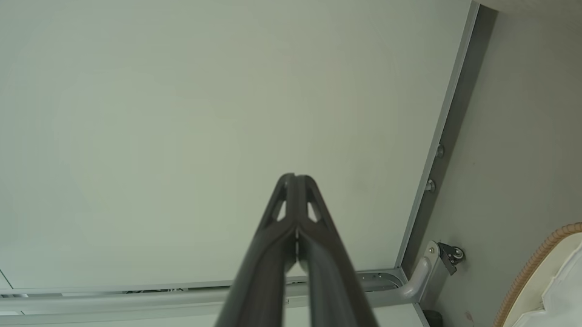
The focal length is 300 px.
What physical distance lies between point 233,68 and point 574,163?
0.621 m

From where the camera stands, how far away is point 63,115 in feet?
1.989

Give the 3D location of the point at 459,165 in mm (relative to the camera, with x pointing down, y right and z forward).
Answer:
(4, 427, 755)

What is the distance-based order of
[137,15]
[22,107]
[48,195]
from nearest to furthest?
[137,15]
[22,107]
[48,195]

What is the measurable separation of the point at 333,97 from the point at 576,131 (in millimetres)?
421

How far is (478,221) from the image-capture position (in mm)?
692

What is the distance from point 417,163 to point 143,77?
0.666 meters

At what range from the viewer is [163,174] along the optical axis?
0.696 meters

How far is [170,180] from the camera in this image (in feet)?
2.322

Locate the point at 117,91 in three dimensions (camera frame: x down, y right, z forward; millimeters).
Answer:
(-147, -353, 589)

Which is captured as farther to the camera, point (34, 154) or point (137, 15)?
point (34, 154)

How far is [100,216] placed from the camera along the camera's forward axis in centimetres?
73.6

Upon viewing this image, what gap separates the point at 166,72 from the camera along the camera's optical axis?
23.11 inches

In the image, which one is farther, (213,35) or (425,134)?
(425,134)

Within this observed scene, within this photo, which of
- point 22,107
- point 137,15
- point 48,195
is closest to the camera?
point 137,15

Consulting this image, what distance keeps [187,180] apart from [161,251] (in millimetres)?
242

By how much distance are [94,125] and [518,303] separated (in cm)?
82.0

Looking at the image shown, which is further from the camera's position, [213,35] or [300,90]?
[300,90]

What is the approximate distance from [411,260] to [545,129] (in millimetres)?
591

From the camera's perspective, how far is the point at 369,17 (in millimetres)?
576

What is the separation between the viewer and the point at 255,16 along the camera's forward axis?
560mm

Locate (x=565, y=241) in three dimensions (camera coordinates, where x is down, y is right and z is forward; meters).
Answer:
(0.093, 0.326, 0.345)

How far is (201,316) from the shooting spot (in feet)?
2.475
